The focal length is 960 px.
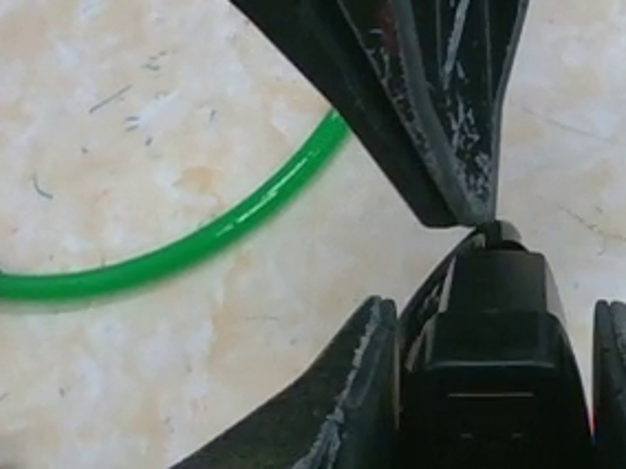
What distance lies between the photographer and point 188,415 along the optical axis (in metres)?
0.408

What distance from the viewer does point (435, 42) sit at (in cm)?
19.1

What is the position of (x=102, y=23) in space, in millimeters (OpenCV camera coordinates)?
(-108, -112, 528)

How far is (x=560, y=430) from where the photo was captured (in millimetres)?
125

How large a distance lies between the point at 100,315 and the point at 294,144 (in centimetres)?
11.4

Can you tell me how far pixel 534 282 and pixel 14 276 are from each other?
362mm

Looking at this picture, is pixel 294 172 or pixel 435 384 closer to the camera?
pixel 435 384

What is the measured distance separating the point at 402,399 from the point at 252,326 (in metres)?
0.287

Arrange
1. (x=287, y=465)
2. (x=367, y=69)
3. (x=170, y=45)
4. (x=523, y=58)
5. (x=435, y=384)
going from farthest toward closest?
(x=170, y=45), (x=523, y=58), (x=367, y=69), (x=435, y=384), (x=287, y=465)

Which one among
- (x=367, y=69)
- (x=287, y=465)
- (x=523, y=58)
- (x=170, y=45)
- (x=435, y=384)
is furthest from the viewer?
(x=170, y=45)

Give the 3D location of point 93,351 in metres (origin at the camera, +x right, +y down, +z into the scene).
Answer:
(-0.092, 0.050, 0.441)

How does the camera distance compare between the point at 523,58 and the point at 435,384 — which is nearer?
the point at 435,384

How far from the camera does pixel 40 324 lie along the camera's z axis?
458mm

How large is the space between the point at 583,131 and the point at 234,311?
16.6cm

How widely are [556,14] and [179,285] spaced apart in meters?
0.206

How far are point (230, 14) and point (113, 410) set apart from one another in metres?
0.202

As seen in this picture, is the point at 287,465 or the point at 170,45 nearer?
the point at 287,465

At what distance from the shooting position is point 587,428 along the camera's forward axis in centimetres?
12.8

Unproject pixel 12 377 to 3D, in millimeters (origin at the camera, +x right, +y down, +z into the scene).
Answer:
(-128, 63, 453)

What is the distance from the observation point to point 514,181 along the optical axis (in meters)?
0.389

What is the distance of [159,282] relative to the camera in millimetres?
441

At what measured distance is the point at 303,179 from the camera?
428 mm

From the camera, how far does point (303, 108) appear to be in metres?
0.449
